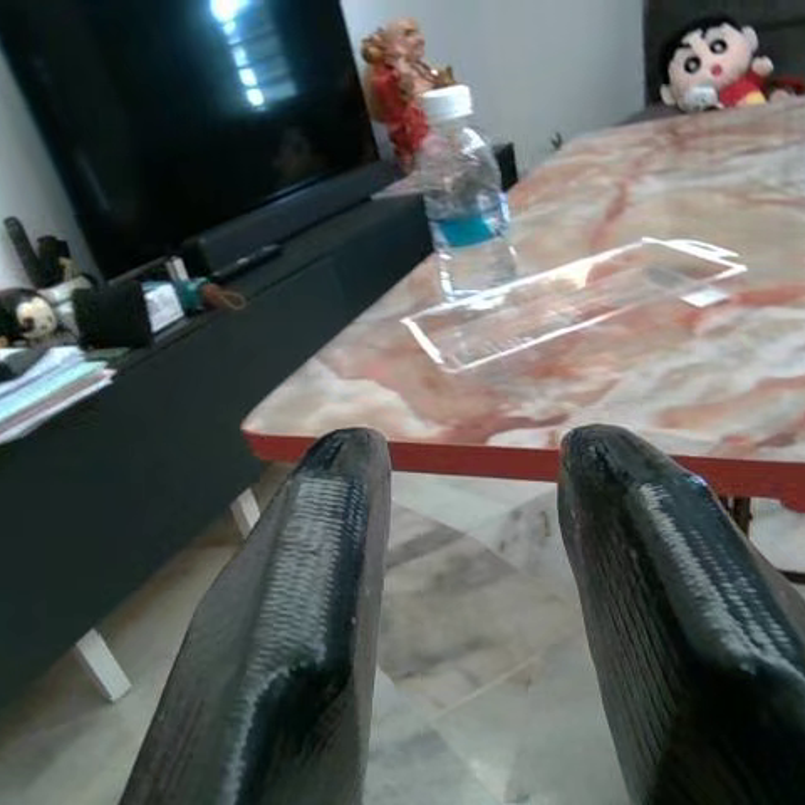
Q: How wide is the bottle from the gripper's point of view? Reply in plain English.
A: Edge to edge, the bottle spans 0.050 m.
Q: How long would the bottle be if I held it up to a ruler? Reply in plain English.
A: The real-world length of the bottle comes to approximately 0.127 m.
